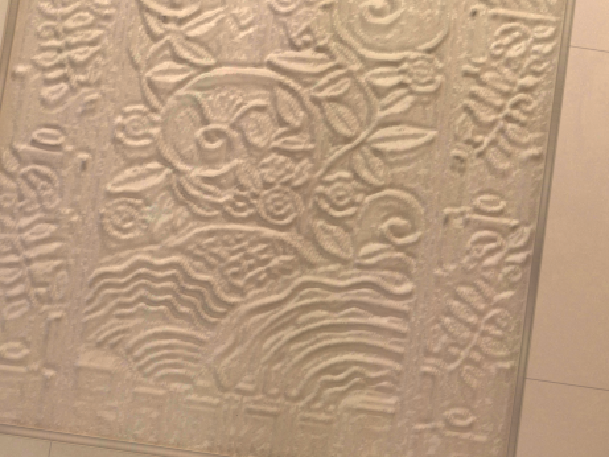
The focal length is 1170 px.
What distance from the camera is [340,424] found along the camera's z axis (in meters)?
2.21

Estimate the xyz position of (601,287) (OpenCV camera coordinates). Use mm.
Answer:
(562, 111, 2200)

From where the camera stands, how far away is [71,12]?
7.42 ft

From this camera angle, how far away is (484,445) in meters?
2.20

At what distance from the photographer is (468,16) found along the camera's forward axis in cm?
226

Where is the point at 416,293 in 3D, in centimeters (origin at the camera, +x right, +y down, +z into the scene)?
(21, 12, 223)

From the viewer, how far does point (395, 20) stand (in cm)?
226

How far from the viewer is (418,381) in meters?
2.21

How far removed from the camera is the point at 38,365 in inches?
87.4

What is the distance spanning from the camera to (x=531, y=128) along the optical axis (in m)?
2.25

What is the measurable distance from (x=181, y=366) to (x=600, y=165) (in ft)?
2.89

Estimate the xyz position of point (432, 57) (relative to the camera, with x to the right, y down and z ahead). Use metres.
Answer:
(0.25, -0.33, 2.26)

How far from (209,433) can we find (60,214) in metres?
0.50

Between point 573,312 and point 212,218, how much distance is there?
71 centimetres

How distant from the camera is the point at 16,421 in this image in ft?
7.26

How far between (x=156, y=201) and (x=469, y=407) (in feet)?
2.33

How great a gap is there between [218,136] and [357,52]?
0.31 meters

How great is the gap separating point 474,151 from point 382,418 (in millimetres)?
539
